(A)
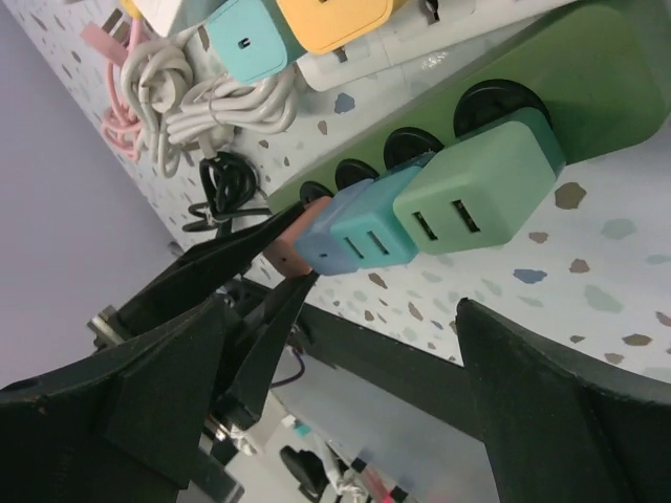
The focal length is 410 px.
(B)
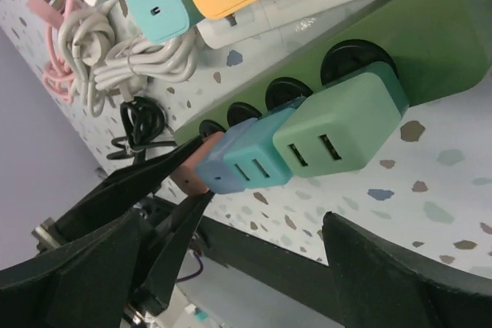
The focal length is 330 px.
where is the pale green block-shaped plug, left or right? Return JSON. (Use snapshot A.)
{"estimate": "right"}
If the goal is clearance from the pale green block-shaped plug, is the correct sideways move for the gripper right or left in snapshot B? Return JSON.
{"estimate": "left"}
